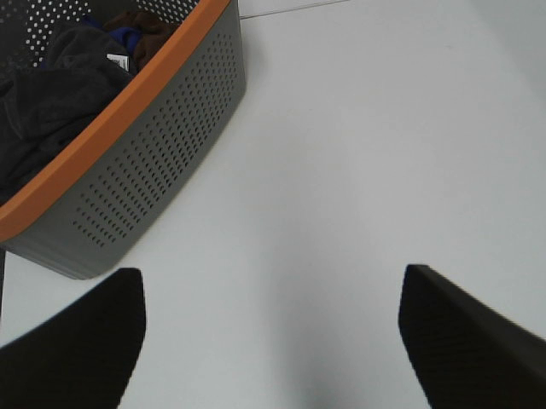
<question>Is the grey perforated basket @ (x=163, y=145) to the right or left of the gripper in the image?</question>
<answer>left</answer>
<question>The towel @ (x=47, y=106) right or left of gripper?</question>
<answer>left</answer>
